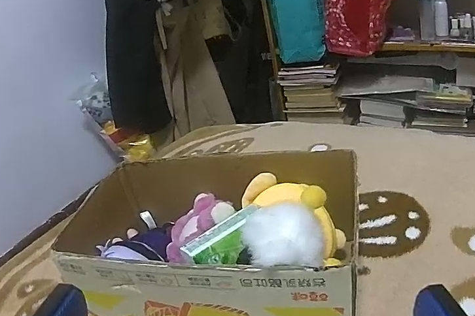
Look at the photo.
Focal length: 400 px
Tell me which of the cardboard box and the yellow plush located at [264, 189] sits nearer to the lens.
the cardboard box
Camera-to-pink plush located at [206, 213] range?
roughly 0.352m
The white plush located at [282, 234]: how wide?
roughly 0.054m
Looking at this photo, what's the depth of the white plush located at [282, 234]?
roughly 0.253m
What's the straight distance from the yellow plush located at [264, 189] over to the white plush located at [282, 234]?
roughly 0.124m
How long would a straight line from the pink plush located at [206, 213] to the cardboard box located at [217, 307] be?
roughly 0.092m
